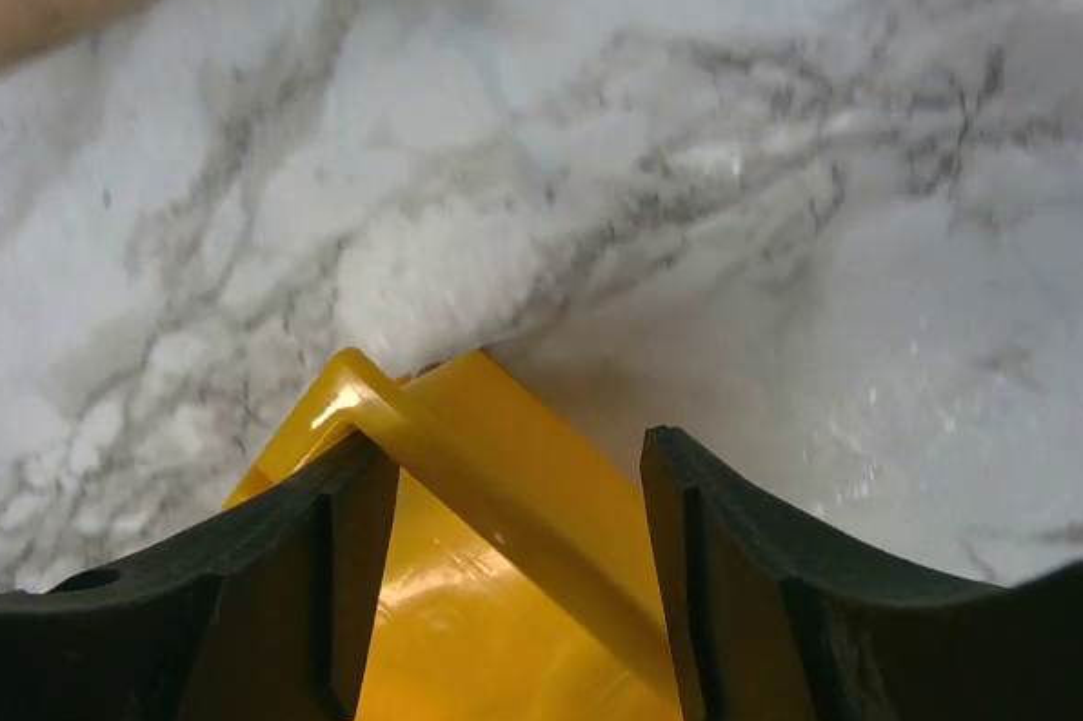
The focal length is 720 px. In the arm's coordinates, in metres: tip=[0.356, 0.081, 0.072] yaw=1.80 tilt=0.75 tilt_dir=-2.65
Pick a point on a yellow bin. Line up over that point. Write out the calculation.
Yellow bin: at (518, 661)
Where the gripper would land: (517, 446)
Offset right in the picture ≈ -0.017 m
Offset up in the picture ≈ -0.085 m
Picture right, in the arm's axes = (cos(yaw), sin(yaw)) = (cos(1.80), sin(1.80)) = (-0.227, 0.974)
Picture up, in the arm's axes = (-sin(yaw), cos(yaw)) = (-0.974, -0.227)
Move = offset right × picture right + offset up × picture up = -0.017 × (-0.227, 0.974) + (-0.085) × (-0.974, -0.227) = (0.087, 0.003) m
Goal = tip + move = (0.356, 0.081) + (0.087, 0.003) = (0.443, 0.084) m
Distance to move = √(0.087² + 0.003²) = 0.087 m
Lined up before the move (within 0.02 m)? 0.087 ≥ 0.02, so no
